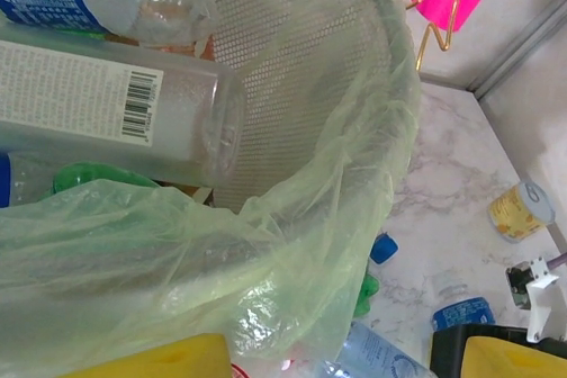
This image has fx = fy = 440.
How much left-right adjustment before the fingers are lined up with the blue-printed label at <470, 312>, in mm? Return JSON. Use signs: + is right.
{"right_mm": 132}

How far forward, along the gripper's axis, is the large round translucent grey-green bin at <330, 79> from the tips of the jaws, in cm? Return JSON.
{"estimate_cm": 15.0}

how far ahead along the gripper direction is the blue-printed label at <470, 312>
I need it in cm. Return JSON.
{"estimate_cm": 30.0}

